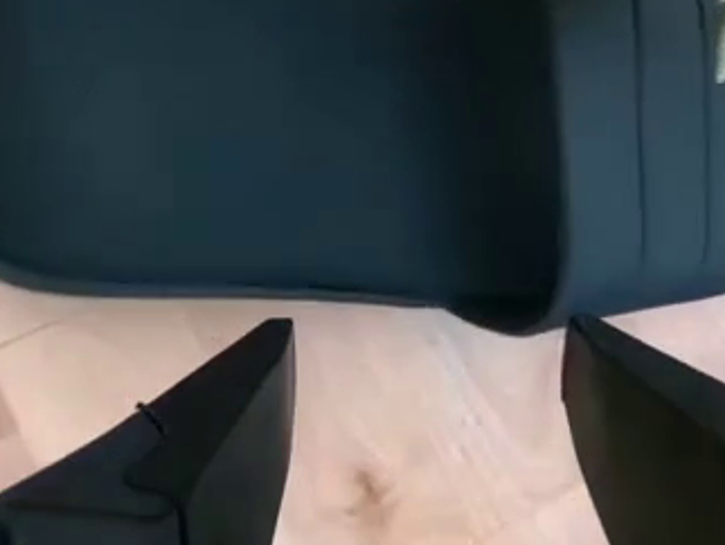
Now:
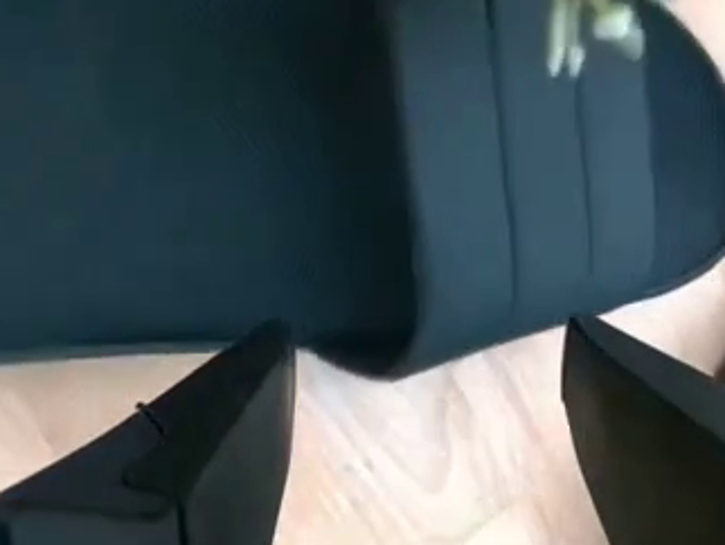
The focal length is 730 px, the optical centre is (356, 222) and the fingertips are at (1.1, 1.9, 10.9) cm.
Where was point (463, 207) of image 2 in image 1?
[597, 190]
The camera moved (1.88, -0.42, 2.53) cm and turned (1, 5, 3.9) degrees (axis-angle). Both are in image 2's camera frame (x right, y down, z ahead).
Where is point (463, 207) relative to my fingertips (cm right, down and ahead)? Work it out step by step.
In image 1: (597, 190)
Lens distortion: small
Without the rotation = (597, 190) rotated by (-1, -5, -3.9) degrees = (526, 190)
Parallax in x = 526 - 463 = 63 px
Pixels from centre = 526 - 356 = 170 px
Depth = (focal length * move right - pixels from centre * move ahead) / parallax = (730 * 1.88 - 170 * 2.53) / 63 = (1372.4 - 430.1) / 63 = 942.3 / 63 = 15.0 cm
Right of the camera = (x - centre x) * depth / focal length = (463 - 356) * 15.0 / 730 = 2.2 cm
Down from the camera = (y - centre y) * depth / focal length = (207 - 222) * 15.0 / 730 = -0.3 cm
From the fingertips = (right, down, depth) - fingertips = (2.2, -0.3, 15.0) - (1.1, 1.9, 10.9) = (1.1, -2.2, 4.1) cm
Between the fingers? no
